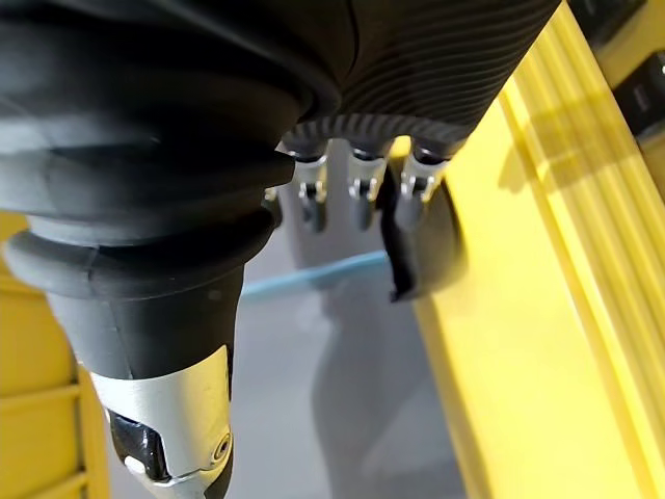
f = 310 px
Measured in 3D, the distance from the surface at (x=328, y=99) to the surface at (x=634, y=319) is 0.215 meters.
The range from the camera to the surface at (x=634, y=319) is 0.175 meters.
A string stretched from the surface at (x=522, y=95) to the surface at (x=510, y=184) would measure 0.056 meters.
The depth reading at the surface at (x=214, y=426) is 0.087 meters.
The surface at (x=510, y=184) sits 0.218 meters from the camera.
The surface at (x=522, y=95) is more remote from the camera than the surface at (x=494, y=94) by 0.111 meters.
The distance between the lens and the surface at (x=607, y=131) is 0.199 meters.
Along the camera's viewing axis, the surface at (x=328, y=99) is 0.065 meters out.
